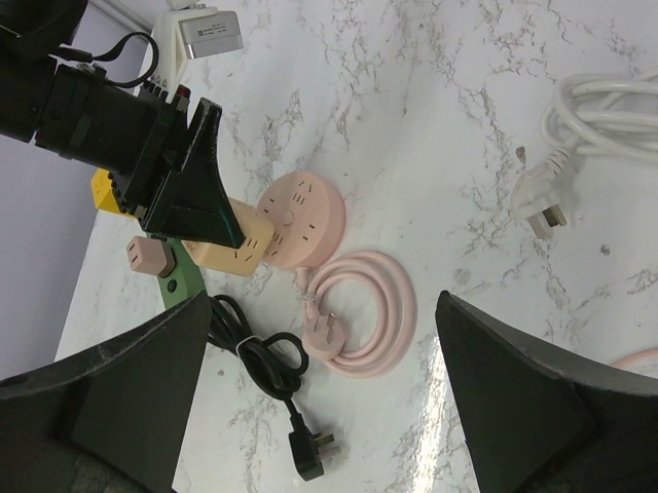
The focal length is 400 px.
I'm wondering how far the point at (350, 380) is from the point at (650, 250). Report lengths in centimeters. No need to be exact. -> 24 centimeters
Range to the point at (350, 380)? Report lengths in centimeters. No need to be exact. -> 35 centimeters
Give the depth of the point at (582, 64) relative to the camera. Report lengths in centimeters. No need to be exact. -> 30 centimeters
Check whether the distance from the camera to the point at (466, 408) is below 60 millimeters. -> no
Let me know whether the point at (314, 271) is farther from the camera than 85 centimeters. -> no
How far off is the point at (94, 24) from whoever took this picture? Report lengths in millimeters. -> 738 millimeters
